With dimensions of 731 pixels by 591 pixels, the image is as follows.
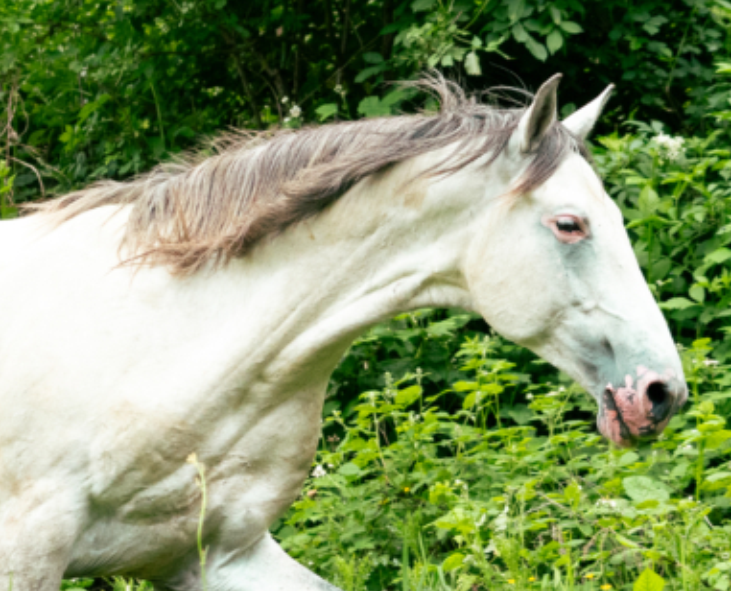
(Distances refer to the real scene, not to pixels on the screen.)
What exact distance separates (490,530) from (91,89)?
4.93 meters

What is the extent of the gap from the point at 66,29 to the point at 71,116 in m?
0.71

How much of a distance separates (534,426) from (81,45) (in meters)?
2.85

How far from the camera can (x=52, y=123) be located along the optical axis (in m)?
14.5

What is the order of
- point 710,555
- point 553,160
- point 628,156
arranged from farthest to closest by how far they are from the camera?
point 628,156 → point 710,555 → point 553,160

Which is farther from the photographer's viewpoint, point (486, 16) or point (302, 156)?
point (486, 16)

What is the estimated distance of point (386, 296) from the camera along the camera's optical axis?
686 cm

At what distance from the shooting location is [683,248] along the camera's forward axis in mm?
12147

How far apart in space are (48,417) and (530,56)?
705 cm

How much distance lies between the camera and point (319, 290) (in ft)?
22.6

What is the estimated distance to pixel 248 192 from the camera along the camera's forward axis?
7.04 meters

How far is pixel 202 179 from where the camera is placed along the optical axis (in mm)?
7196

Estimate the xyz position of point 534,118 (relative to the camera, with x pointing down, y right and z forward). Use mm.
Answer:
(-404, 384, 6544)

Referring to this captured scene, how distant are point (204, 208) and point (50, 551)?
38.2 inches

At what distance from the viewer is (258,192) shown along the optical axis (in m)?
7.02

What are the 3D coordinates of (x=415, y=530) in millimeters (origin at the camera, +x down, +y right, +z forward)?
(831, 177, 10089)

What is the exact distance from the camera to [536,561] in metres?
9.33

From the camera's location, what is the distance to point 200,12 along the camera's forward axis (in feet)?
42.9

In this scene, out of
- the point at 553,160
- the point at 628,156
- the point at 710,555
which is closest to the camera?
the point at 553,160

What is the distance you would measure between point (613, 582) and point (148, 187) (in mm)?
3039

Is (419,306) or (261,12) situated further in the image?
(261,12)

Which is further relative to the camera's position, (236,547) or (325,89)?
(325,89)

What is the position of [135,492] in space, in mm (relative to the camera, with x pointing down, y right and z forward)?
(466, -545, 6746)
